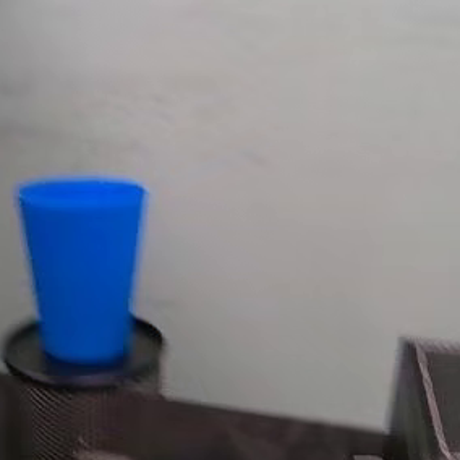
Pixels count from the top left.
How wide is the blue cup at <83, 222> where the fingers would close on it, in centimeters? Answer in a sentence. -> The blue cup at <83, 222> has a width of 4.9 cm.
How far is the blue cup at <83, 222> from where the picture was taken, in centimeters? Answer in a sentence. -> Measured from the camera, the blue cup at <83, 222> is 28.1 cm away.
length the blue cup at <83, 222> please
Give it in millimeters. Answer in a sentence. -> At full length, the blue cup at <83, 222> measures close to 96 mm.
